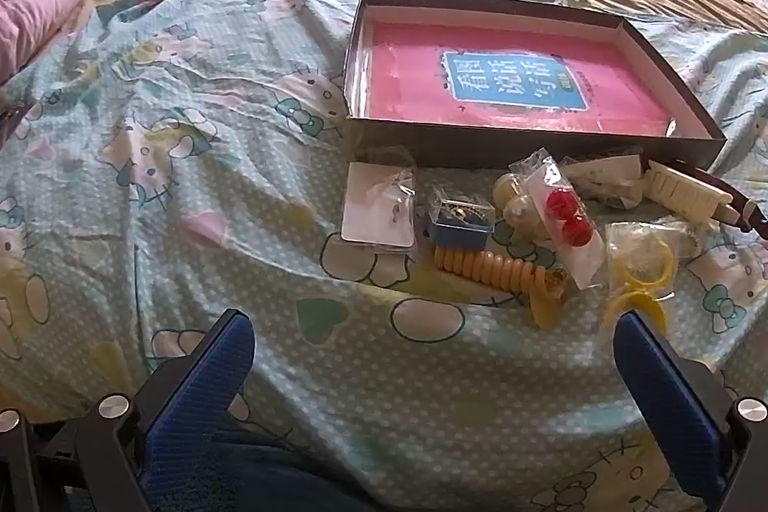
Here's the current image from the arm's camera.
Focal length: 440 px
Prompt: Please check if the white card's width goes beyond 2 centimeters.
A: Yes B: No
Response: A: Yes

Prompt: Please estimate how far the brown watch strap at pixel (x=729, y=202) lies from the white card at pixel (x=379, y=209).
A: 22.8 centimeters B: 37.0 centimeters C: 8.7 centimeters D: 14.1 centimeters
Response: A: 22.8 centimeters

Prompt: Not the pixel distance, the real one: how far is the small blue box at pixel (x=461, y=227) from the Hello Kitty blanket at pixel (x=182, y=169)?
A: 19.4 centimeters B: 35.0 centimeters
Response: A: 19.4 centimeters

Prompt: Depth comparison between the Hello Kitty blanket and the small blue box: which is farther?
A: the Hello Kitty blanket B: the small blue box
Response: A: the Hello Kitty blanket

